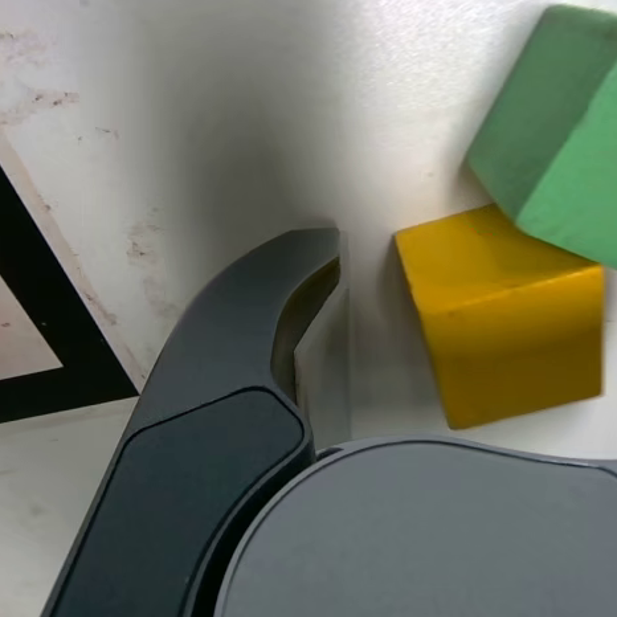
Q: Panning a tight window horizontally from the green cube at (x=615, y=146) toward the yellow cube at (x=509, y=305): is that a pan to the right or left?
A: left
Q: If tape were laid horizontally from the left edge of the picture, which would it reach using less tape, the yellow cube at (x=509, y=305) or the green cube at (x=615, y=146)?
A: the yellow cube
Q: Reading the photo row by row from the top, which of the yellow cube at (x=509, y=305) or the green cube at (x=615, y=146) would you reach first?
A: the green cube
